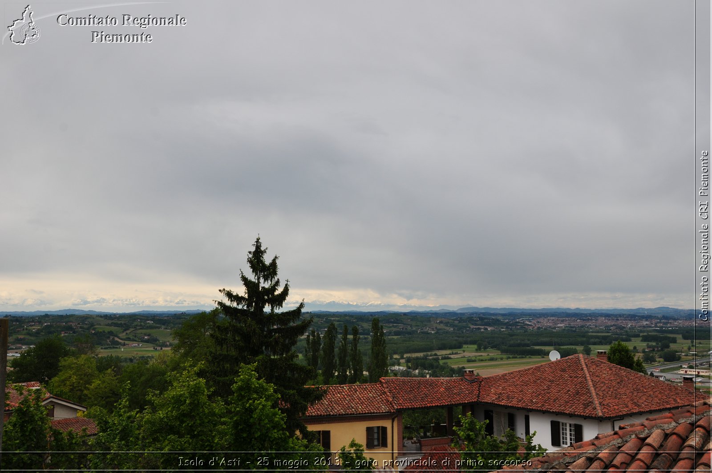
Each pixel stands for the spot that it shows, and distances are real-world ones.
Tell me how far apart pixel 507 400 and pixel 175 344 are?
32943 mm

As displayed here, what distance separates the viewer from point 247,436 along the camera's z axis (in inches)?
420

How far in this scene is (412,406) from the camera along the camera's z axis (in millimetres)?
24953

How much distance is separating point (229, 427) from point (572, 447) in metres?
8.09

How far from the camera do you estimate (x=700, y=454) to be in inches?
177

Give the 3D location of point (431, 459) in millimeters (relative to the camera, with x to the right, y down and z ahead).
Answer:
(3994, 11737, 21859)

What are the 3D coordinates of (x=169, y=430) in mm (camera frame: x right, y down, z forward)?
(-4843, 5057, 10797)

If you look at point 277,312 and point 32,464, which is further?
point 277,312

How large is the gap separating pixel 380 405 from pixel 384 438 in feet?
6.04

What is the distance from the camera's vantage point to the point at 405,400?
2555 centimetres

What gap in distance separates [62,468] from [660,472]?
41.2 feet

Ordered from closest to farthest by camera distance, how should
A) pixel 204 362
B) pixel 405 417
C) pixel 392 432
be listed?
pixel 204 362 → pixel 392 432 → pixel 405 417

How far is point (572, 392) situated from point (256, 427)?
65.2 feet

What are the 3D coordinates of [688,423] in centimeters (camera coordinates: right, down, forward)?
(412, 232, 514)

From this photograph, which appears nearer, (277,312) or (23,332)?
(277,312)

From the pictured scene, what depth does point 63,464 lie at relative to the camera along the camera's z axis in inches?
411

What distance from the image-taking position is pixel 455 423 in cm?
2856

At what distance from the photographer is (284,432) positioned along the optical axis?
35.3ft

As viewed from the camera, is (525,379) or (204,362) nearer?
(204,362)

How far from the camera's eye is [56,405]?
114 ft

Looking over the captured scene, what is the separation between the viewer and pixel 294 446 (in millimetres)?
10898

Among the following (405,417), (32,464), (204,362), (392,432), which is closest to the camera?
(32,464)

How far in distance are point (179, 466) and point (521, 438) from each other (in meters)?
21.0
